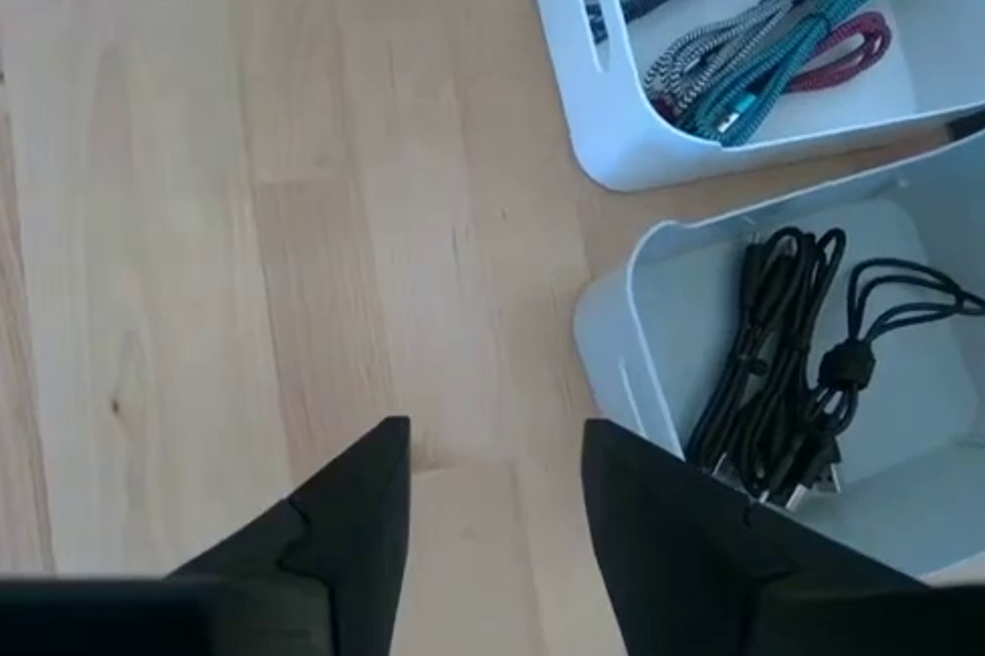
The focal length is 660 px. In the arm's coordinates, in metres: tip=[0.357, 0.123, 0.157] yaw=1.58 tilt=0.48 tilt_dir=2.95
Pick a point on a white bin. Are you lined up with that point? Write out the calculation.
White bin: pixel (965, 447)
Going straight down, the gripper lands at: (423, 426)
Offset right in the picture ≈ 0.244 m
Offset up in the picture ≈ -0.010 m
Picture right, in the arm's axes = (cos(yaw), sin(yaw)) = (cos(1.58), sin(1.58)) = (-0.009, 1.000)
Picture up, in the arm's axes = (-sin(yaw), cos(yaw)) = (-1.000, -0.009)
Move = offset right × picture right + offset up × picture up = 0.244 × (-0.009, 1.000) + (-0.010) × (-1.000, -0.009) = (0.008, 0.244) m
Target = tip + move = (0.357, 0.123) + (0.008, 0.244) = (0.365, 0.367) m
Length of the move = √(0.008² + 0.244²) = 0.244 m
Lined up (within 0.02 m)? 0.244 ≥ 0.02, so no
